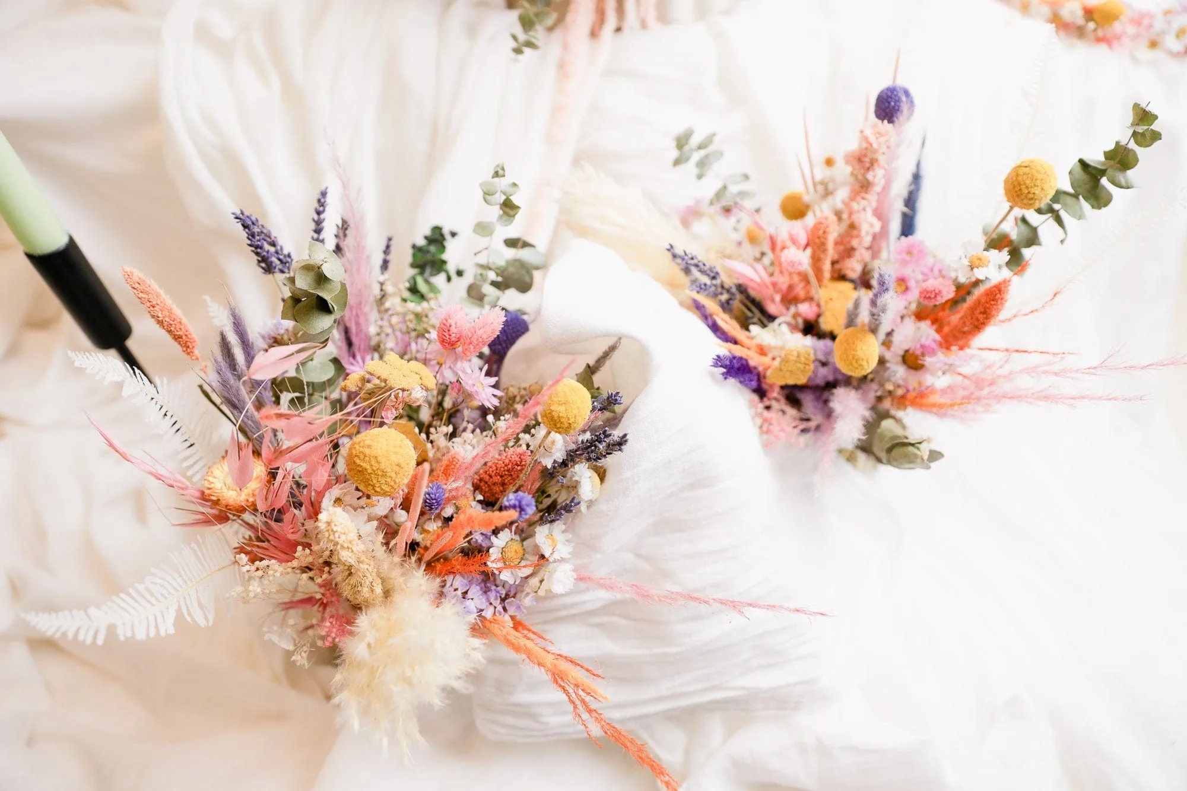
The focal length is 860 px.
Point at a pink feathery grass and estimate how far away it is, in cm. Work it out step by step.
Location: (681, 596)
Endpoints: (577, 580), (826, 615)
Size in the image = sqrt((826 - 577)^2 + (615 - 580)^2) = 251 px
True size: about 12.5 cm
Distance from the camera = focal length * true size / size in the image = 860 * 12.5 / 251 = 42.8 cm
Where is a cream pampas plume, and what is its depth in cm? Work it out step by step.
Location: (403, 657)
Endpoints: (368, 730), (434, 585)
Size in the image = sqrt((434 - 368)^2 + (730 - 585)^2) = 159 px
True size: about 7.1 cm
Distance from the camera = focal length * true size / size in the image = 860 * 7.1 / 159 = 38.4 cm
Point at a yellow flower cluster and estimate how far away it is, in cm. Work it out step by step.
Location: (392, 374)
Endpoints: (342, 381), (431, 373)
Size in the image = sqrt((431 - 342)^2 + (381 - 373)^2) = 89 px
True size: about 3.9 cm
Distance from the camera = focal length * true size / size in the image = 860 * 3.9 / 89 = 37.7 cm
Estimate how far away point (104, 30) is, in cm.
61.5
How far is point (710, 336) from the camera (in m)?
0.503
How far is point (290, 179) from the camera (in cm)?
60.2
